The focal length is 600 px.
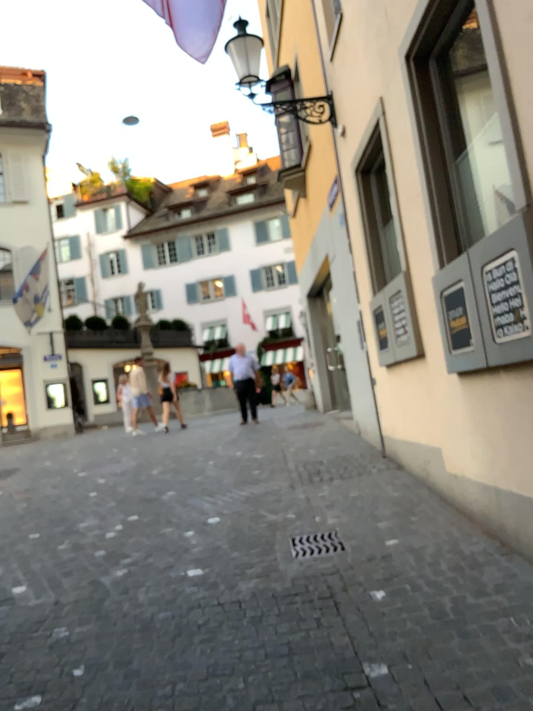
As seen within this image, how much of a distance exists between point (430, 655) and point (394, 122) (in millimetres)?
3739

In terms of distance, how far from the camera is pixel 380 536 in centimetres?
429

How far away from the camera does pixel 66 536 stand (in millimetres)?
4855

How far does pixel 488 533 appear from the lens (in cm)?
396

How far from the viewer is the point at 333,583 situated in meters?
3.58

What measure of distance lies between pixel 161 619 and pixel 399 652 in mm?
1291

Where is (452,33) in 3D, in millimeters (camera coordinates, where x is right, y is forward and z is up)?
(1251, 4012, 2099)

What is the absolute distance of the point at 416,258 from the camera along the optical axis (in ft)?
15.4

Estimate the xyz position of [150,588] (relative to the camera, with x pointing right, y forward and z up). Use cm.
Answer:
(-71, 369, -148)

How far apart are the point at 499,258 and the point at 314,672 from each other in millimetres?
2230

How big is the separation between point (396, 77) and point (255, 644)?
3.91m

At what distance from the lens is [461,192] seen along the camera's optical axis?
13.6 feet

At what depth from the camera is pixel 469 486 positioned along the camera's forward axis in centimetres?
422

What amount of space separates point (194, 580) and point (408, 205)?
10.3 feet

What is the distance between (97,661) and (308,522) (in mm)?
2279

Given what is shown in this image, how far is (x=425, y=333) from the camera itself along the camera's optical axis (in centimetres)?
474

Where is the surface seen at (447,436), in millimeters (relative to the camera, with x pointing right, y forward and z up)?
(1390, 4594, -675)

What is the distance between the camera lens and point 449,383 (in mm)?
4363
